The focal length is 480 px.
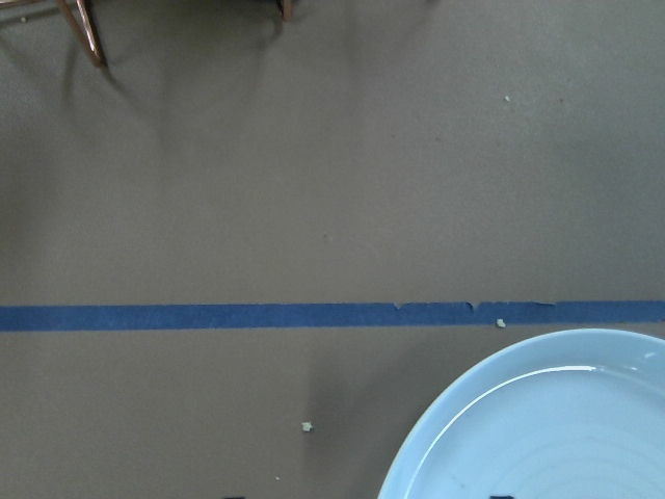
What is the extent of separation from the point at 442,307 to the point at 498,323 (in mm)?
25

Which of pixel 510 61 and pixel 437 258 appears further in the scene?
pixel 510 61

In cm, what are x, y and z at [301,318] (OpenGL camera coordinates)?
(-1.3, -2.7, -19.7)

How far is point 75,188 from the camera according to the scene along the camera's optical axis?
0.202m

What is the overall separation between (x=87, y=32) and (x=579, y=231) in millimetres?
243

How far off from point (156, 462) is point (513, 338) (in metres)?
0.150

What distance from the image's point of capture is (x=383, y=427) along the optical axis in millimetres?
189

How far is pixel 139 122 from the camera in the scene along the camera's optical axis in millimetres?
213

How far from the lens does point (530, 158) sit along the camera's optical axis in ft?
0.746

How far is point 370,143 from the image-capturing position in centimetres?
22.1

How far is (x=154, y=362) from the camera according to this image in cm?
18.7

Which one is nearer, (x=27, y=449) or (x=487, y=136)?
(x=27, y=449)

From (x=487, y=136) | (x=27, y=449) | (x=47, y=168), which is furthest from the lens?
(x=487, y=136)

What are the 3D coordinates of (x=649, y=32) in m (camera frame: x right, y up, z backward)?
(0.169, 0.116, -0.254)

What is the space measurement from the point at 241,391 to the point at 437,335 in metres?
0.083

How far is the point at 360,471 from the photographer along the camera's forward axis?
0.184m

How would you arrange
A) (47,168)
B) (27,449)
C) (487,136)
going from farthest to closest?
1. (487,136)
2. (47,168)
3. (27,449)

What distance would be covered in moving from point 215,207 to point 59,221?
63 millimetres

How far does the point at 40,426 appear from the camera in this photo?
178 millimetres

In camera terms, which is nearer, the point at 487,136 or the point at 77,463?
the point at 77,463

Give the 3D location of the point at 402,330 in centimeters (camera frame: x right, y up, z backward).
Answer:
(2.9, -3.3, -20.0)

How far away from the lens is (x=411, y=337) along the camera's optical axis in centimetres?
20.0
